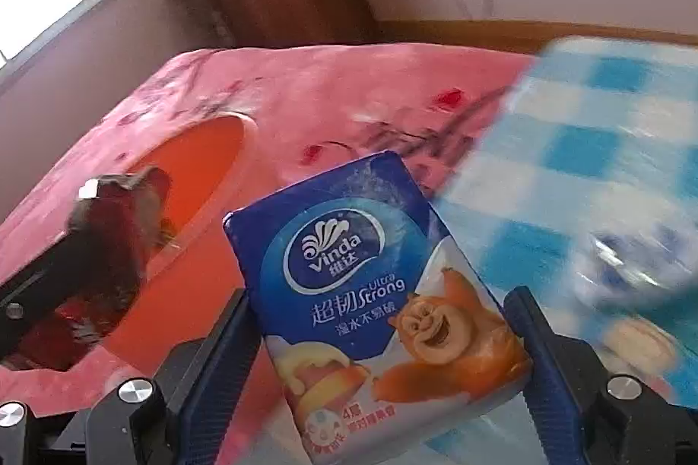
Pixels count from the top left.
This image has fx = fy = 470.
### Imagine walking toward the camera from a point far beyond both objects along its line of sight. Which would you reach first, the crumpled blue-and-white wrapper at (650, 264) or the blue Vinda tissue pack at (374, 314)?
the crumpled blue-and-white wrapper

### If the crumpled blue-and-white wrapper at (650, 264) and the blue Vinda tissue pack at (374, 314) were packed into a tray keeping their left-to-right order from the photo, which end would the crumpled blue-and-white wrapper at (650, 264) go in, left or right?
right

### When rendering a z-buffer whose values increase with distance from the camera, which has the smaller value, the blue Vinda tissue pack at (374, 314) or the crumpled blue-and-white wrapper at (650, 264)?
the blue Vinda tissue pack

### If a laser dot intended for the crumpled blue-and-white wrapper at (650, 264) fell on the blue Vinda tissue pack at (374, 314), would the dot be off to the left or right of where it should be?
left

